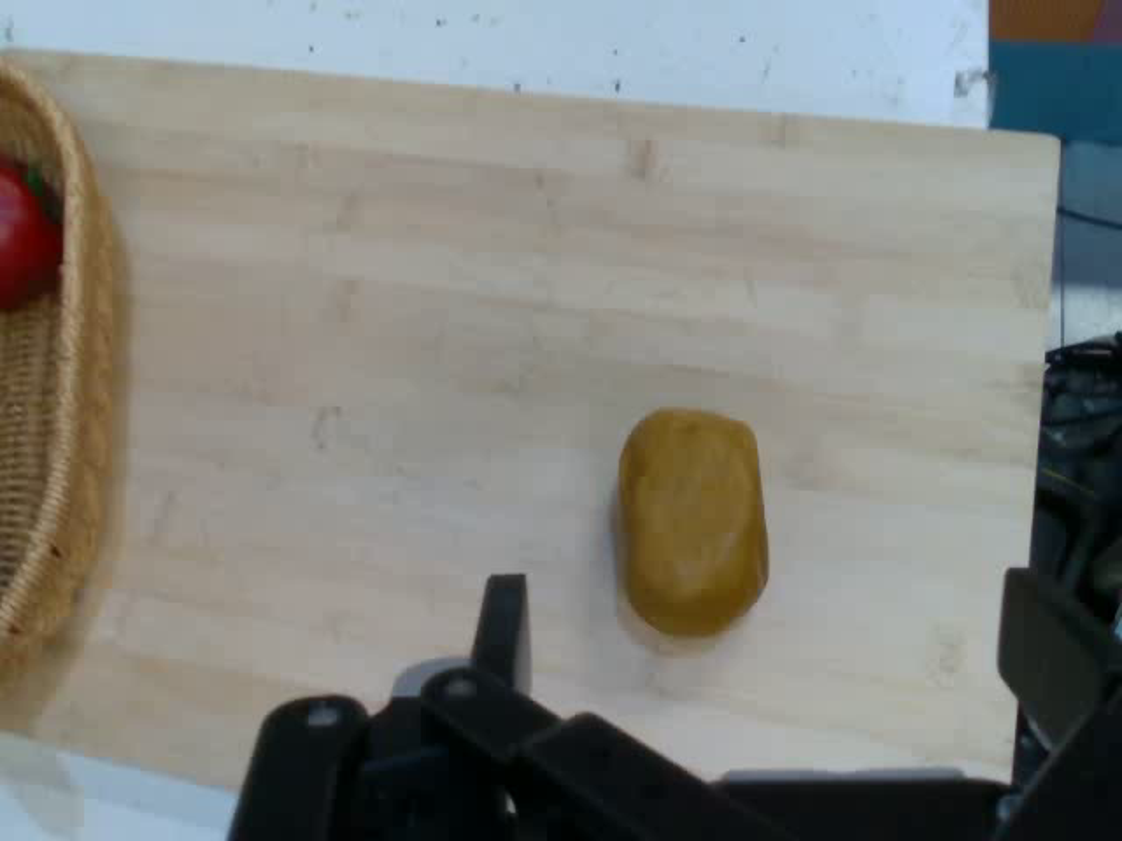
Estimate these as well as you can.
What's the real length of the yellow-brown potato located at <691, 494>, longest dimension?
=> 8.7 centimetres.
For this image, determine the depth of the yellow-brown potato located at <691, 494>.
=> Estimated at 40.0 centimetres.
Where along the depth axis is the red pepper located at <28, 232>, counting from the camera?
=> Estimated at 48.1 centimetres.
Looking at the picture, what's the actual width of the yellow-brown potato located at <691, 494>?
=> It's about 5.3 centimetres across.
